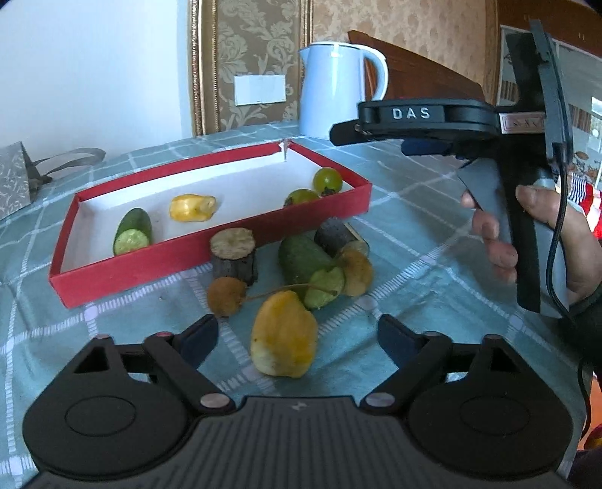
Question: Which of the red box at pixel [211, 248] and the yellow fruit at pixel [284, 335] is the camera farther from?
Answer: red box

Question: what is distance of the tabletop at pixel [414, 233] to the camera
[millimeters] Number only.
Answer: 275

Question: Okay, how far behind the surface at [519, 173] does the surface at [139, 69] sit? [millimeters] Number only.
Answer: 415

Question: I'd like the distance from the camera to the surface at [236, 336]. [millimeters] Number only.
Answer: 167

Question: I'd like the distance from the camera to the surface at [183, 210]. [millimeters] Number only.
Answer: 256

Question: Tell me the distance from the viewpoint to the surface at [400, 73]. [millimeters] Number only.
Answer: 1007

